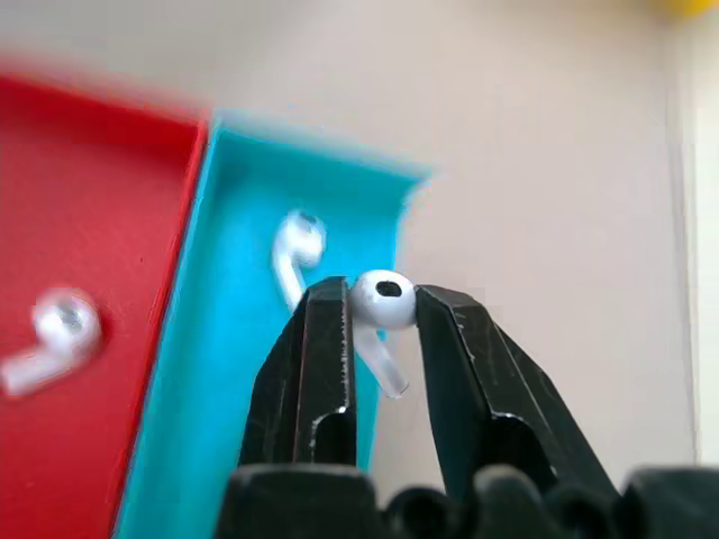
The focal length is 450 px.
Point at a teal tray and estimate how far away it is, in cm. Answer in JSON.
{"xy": [226, 317], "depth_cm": 14.6}
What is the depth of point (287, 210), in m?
0.16
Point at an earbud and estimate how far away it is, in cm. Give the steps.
Location: (65, 320)
Opposite edges: (26, 393), (84, 295)
Apparent size = sqrt((84 - 26)^2 + (393 - 295)^2) = 114 px
Real size: about 3.2 cm
Distance = focal length * real size / apparent size = 450 * 3.2 / 114 = 12.6 cm
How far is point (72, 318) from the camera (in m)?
0.13
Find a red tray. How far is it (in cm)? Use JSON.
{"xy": [98, 171], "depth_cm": 14.5}
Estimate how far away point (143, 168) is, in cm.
14.9
